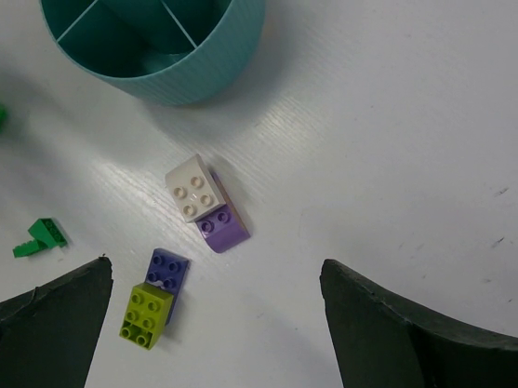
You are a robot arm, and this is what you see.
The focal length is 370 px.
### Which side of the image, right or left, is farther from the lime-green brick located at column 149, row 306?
right

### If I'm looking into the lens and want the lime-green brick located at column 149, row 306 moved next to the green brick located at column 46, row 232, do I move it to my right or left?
right

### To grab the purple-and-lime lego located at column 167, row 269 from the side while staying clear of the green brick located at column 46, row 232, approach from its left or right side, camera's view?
right

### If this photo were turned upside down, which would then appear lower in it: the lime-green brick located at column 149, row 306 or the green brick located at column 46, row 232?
the green brick

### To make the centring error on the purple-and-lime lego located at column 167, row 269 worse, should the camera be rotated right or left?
right

